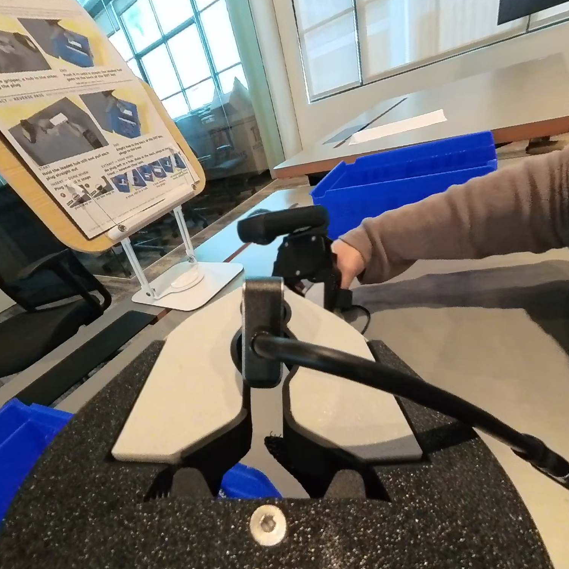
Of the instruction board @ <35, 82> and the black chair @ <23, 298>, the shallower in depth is the instruction board.
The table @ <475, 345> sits 32 cm from the camera.
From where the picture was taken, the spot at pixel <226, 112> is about 419 cm away.
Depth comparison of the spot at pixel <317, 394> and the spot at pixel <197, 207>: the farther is the spot at pixel <197, 207>.
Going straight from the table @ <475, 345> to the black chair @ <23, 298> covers 191 cm.
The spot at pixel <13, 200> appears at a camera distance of 133 cm.
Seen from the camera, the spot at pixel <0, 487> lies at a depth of 25 cm.
